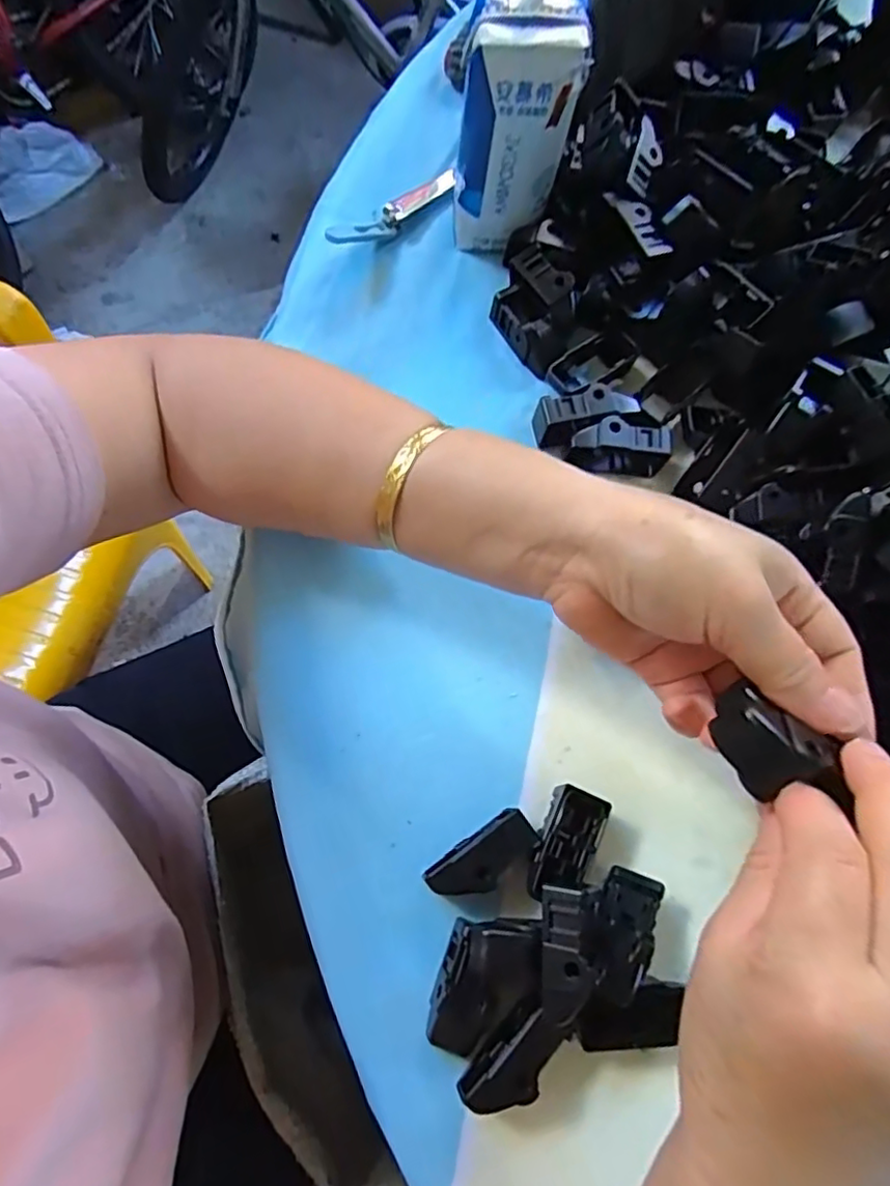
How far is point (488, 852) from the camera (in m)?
0.254
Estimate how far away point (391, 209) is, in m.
0.344
